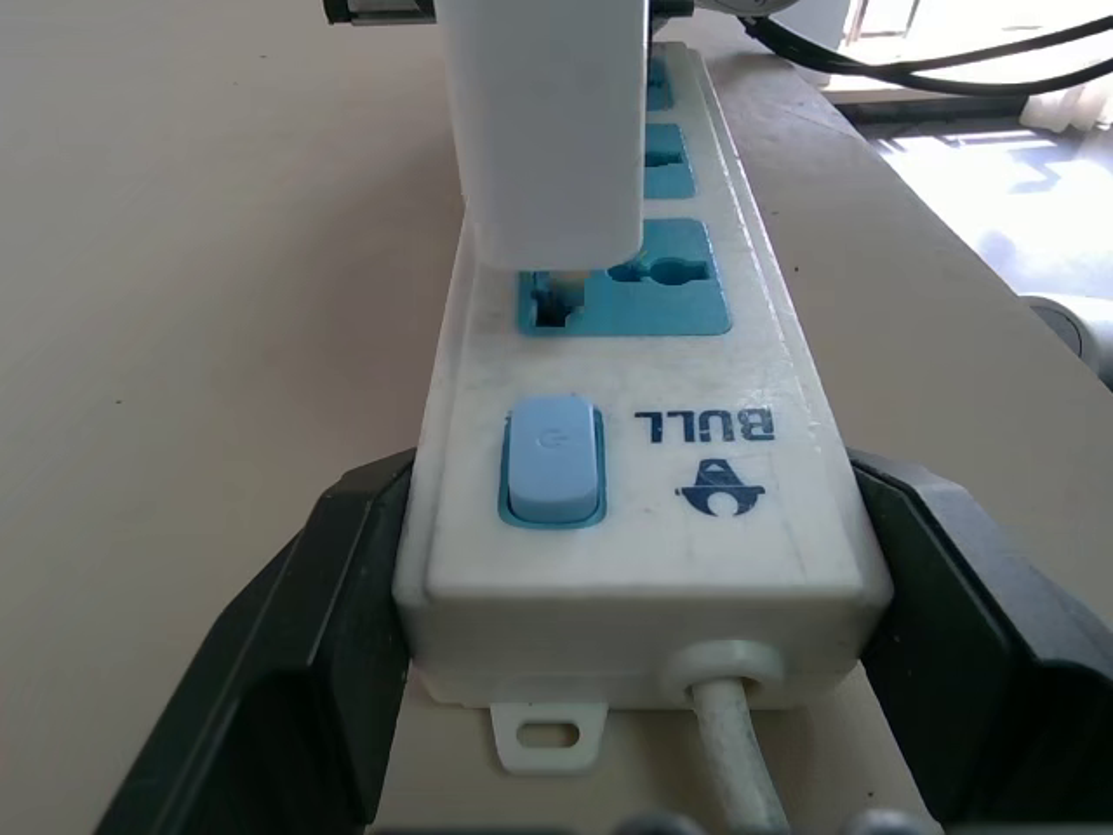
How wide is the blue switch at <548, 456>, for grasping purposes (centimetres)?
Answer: 1.3 cm
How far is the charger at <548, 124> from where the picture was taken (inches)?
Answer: 3.0 in
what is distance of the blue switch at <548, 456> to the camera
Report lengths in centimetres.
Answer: 8.5 cm
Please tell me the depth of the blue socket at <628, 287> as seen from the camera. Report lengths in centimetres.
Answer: 11.3 cm
